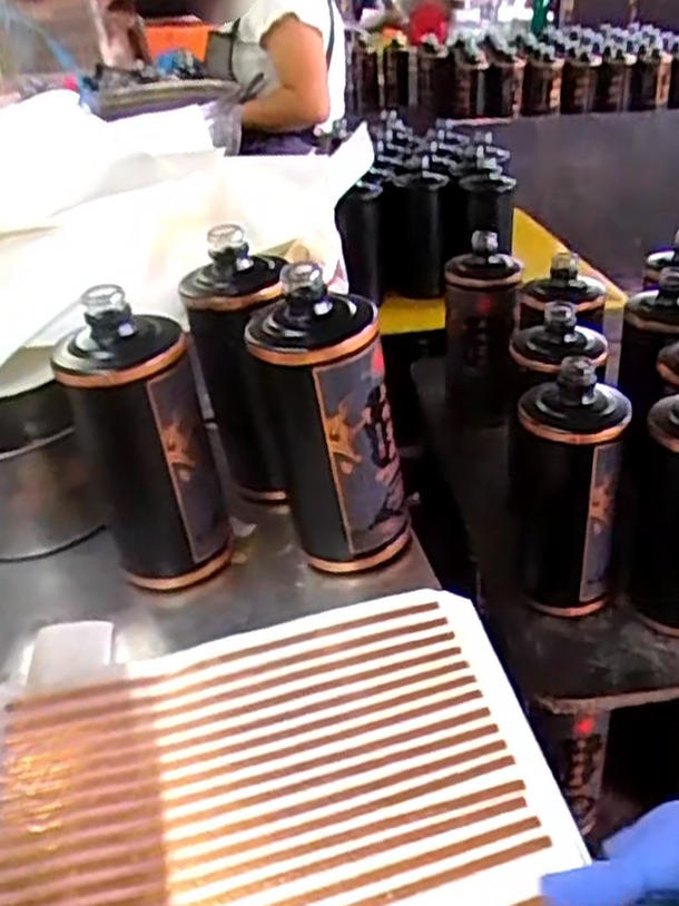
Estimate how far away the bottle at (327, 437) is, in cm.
56.0
